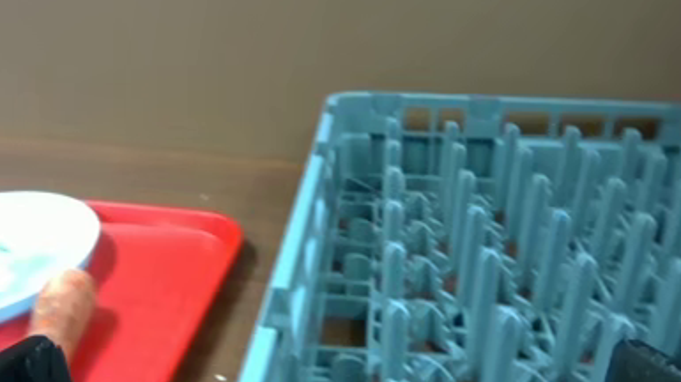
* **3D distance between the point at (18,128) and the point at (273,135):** 33 cm.
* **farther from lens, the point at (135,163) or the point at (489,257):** The point at (135,163).
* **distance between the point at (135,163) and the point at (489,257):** 46 cm.
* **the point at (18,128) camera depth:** 70 cm.
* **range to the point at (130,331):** 39 cm.
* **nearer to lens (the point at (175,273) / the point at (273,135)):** The point at (175,273).
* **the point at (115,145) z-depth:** 68 cm.
